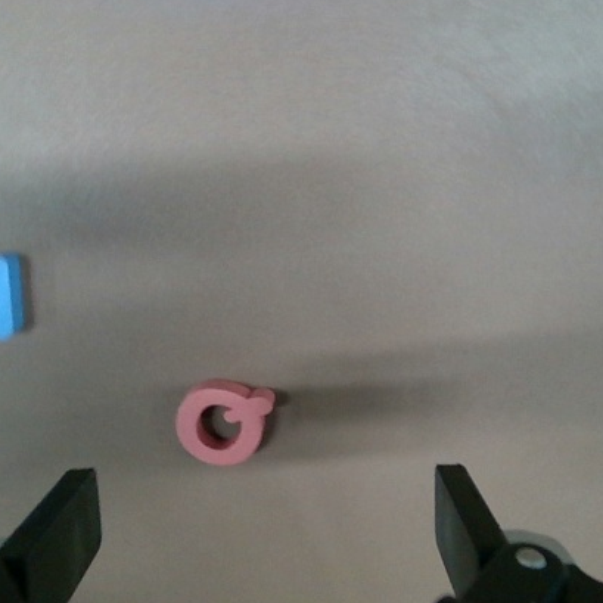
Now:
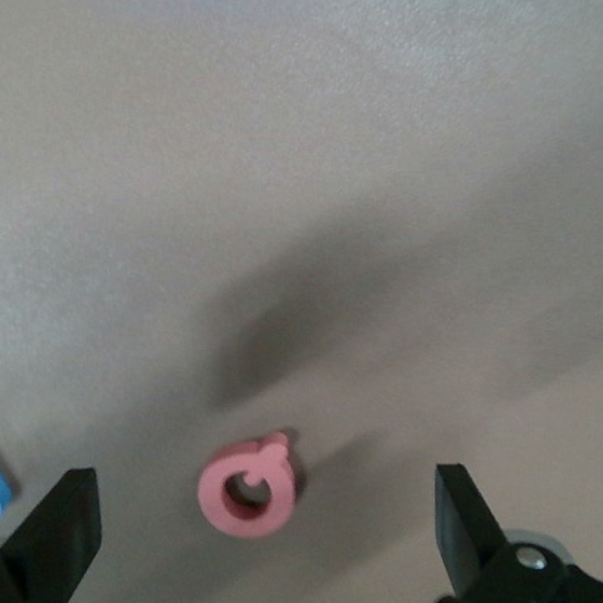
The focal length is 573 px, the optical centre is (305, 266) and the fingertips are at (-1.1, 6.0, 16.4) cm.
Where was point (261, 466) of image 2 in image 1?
[243, 409]
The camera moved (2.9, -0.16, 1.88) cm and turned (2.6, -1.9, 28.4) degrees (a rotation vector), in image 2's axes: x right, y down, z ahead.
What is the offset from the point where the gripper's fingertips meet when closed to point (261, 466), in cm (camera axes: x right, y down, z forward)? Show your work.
Match in image 1: (243, 409)
Lens distortion: small
With the camera's turn undone = (243, 409) rotated by (-2.6, 1.9, -28.4) degrees = (343, 444)
Shift in x = 343 - 261 = 82 px
Pixels from centre = 343 - 305 = 38 px
Depth = (focal length * move right - pixels from centre * move ahead) / shift = (573 * 2.9 - 38 * 1.88) / 82 = (1661.7 - 71.44) / 82 = 1590.26 / 82 = 19.4 cm
Right of the camera = (x - centre x) * depth / focal length = (261 - 305) * 19.4 / 573 = -1.5 cm
Down from the camera = (y - centre y) * depth / focal length = (466 - 266) * 19.4 / 573 = 6.8 cm
From the fingertips = (right, down, depth) - fingertips = (-1.5, 6.8, 19.4) - (-1.1, 6.0, 16.4) = (-0.4, 0.8, 3.0) cm
Would closing now pinch that exact spot? no
